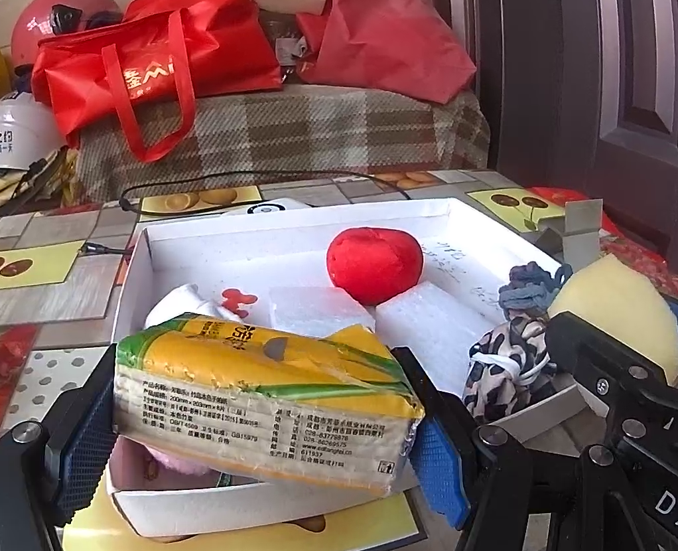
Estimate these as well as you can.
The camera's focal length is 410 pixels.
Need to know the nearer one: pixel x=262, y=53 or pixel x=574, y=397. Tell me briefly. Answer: Pixel x=574, y=397.
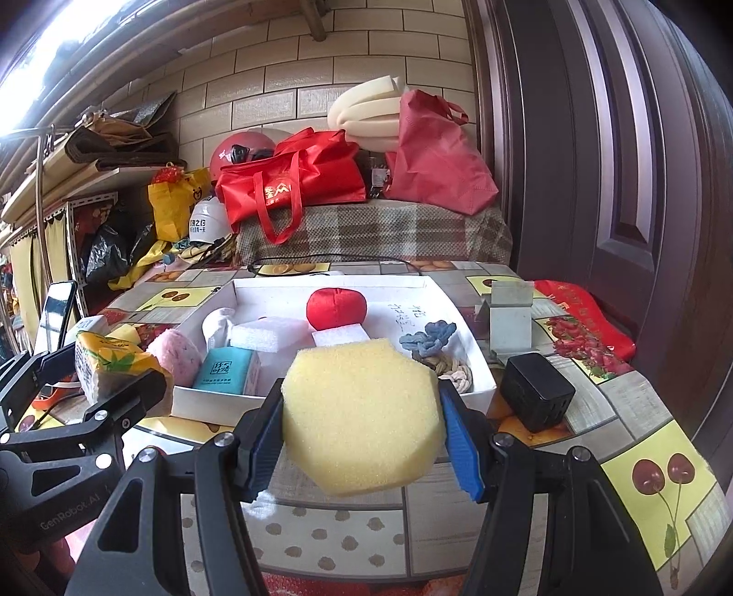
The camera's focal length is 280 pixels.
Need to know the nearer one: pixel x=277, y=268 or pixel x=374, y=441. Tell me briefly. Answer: Pixel x=374, y=441.
